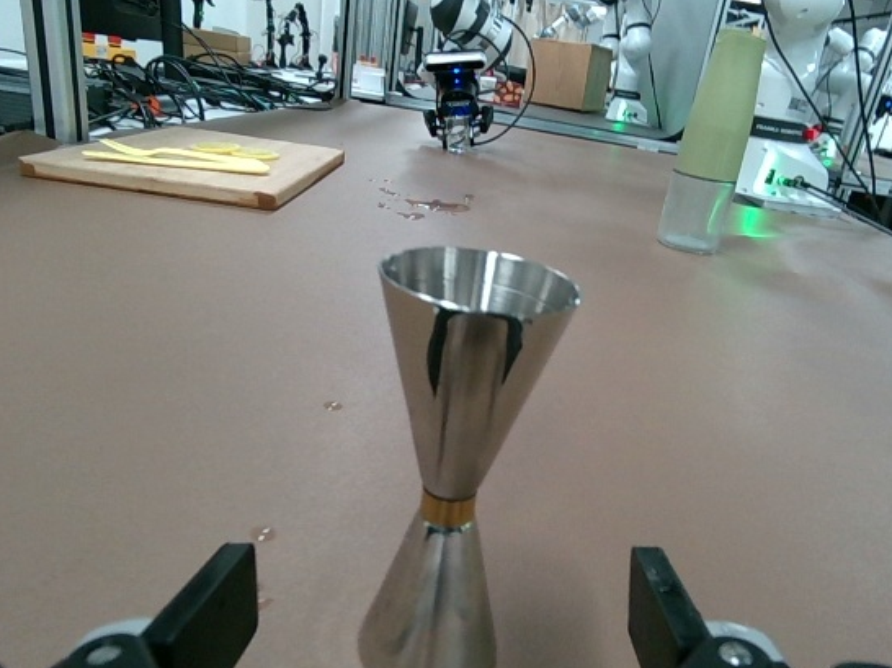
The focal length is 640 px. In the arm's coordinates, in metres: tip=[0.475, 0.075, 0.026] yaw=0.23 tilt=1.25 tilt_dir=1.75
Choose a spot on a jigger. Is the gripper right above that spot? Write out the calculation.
Jigger: at (463, 459)
Spot straight below the gripper: (446, 558)
Offset right in the image: about 0.001 m
Offset up in the image: about 0.004 m
Image right, in the arm's axes = (cos(yaw), sin(yaw)) = (cos(0.23), sin(0.23)) = (0.974, 0.228)
Image up, in the arm's axes = (-sin(yaw), cos(yaw)) = (-0.228, 0.974)
Move = offset right * image right + offset up * image up = 0.001 * (0.974, 0.228) + 0.004 * (-0.228, 0.974) = (0.000, 0.004) m
Goal = tip + move = (0.475, 0.075) + (0.000, 0.004) = (0.475, 0.079) m
Distance to move = sqrt(0.000^2 + 0.004^2) = 0.004 m
Lined up (within 0.02 m)? 0.004 < 0.02, so yes
